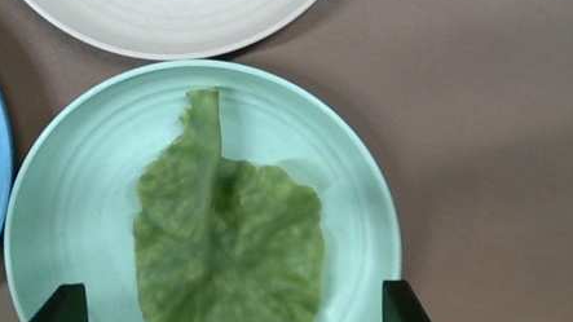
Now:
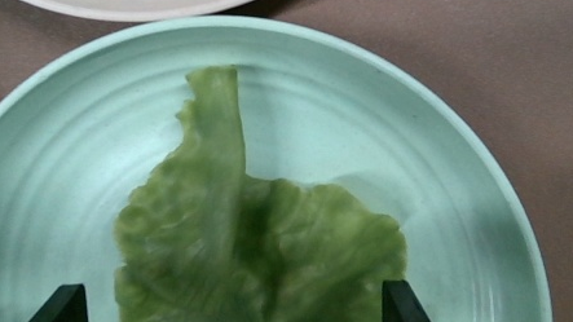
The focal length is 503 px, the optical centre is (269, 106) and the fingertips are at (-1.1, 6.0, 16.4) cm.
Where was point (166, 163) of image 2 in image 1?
[171, 147]
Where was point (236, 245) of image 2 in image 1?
[213, 201]
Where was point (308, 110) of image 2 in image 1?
[263, 117]
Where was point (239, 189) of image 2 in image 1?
[217, 166]
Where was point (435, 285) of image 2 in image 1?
[340, 231]
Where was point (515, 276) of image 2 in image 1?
[384, 227]
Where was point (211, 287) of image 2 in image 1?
[196, 226]
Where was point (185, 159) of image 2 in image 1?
[183, 146]
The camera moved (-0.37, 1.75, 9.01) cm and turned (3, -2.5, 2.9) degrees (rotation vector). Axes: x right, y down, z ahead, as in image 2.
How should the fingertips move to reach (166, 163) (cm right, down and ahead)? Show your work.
Same point in image 1: (171, 147)
Lens distortion: small
With the camera's turn undone = (171, 147) rotated by (-3, 2.5, -2.9) degrees = (196, 178)
Shift in x = 196 − 166 = 30 px
Pixels from centre = 196 − 269 = -73 px
Depth = (focal length × move right − pixels from centre × move ahead) / shift = (503 × (-0.37) − (-73) × 9.01) / 30 = (-186.11 − (-657.73)) / 30 = 471.62 / 30 = 15.7 cm
Right of the camera = (x − centre x) × depth / focal length = (166 − 269) × 15.7 / 503 = -3.2 cm
Down from the camera = (y − centre y) × depth / focal length = (163 − 106) × 15.7 / 503 = 1.8 cm
Offset = (right, down, depth) − fingertips = (-3.2, 1.8, 15.7) − (-1.1, 6.0, 16.4) = (-2.1, -4.2, -0.7) cm
If I closed now, would that point be between the fingertips? no
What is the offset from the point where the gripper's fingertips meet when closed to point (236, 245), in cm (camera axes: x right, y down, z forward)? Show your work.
Same point in image 1: (213, 201)
Lens distortion: small
With the camera's turn undone = (213, 201) rotated by (-3, 2.5, -2.9) degrees = (240, 230)
Shift in y = 230 − 245 = -15 px
Pixels from centre = 230 − 106 = 124 px
Depth = (focal length × move down − pixels from centre × move ahead) / shift = (503 × 1.75 − 124 × 9.01) / (-15) = (880.25 − 1117.24) / (-15) = -236.99 / (-15) = 15.8 cm
Right of the camera = (x − centre x) × depth / focal length = (236 − 269) × 15.8 / 503 = -1.0 cm
Down from the camera = (y − centre y) × depth / focal length = (245 − 106) × 15.8 / 503 = 4.4 cm
Offset = (right, down, depth) − fingertips = (-1.0, 4.4, 15.8) − (-1.1, 6.0, 16.4) = (0.1, -1.6, -0.6) cm
If I closed now, would that point be between the fingertips? maybe
